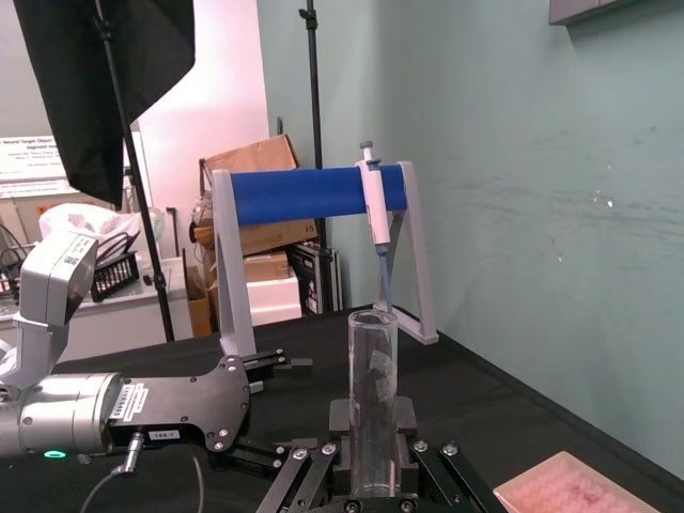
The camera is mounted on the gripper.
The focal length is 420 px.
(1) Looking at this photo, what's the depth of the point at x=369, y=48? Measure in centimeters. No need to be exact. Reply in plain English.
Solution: The estimated depth of the point at x=369, y=48 from the camera is 131 cm.
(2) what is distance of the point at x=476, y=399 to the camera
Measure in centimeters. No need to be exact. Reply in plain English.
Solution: The estimated depth of the point at x=476, y=399 from the camera is 50 cm.
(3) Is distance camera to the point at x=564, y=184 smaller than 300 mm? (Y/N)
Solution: N.
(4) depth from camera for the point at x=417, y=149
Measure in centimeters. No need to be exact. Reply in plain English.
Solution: Looking through the camera, the point at x=417, y=149 is about 115 cm away.
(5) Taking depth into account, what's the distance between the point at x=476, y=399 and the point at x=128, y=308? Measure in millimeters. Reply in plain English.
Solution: The point at x=476, y=399 and the point at x=128, y=308 are 963 mm apart.
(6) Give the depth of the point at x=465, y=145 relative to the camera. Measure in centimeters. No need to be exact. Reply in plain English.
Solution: The point at x=465, y=145 appears at a camera distance of 98 cm.
